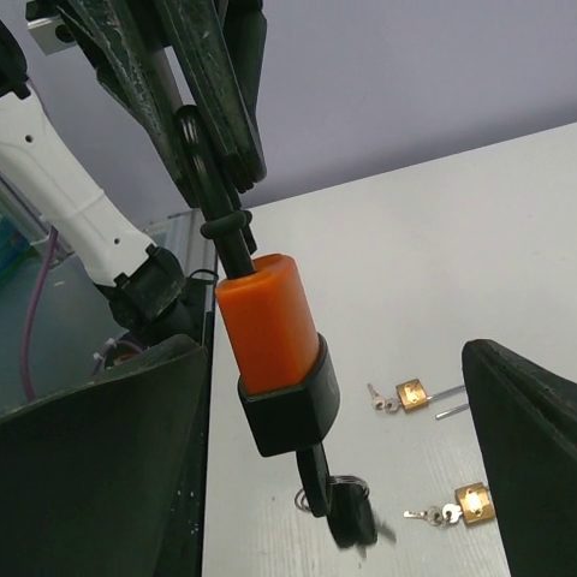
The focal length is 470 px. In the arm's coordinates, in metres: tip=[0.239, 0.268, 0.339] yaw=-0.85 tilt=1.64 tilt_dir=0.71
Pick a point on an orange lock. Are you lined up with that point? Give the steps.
Orange lock: pixel (269, 319)
Going straight down, the gripper lands: below the picture
Gap right in the picture ≈ -0.003 m
Gap up in the picture ≈ -0.025 m, ignoring height (the point only appears above the landing spot because of the viewpoint)
Picture right, in the arm's axes = (cos(yaw), sin(yaw)) = (cos(-0.85), sin(-0.85)) = (0.660, -0.751)
Picture up, in the arm's axes = (-sin(yaw), cos(yaw)) = (0.751, 0.660)
Move = gap right · picture right + gap up · picture up = -0.003 · (0.660, -0.751) + (-0.025) · (0.751, 0.660) = (-0.021, -0.014) m
Goal = tip + move = (0.239, 0.268) + (-0.021, -0.014) = (0.218, 0.254) m
Distance to move = √((-0.021)² + (-0.014)²) = 0.025 m
Lined up (within 0.02 m)? 0.025 ≥ 0.02, so no
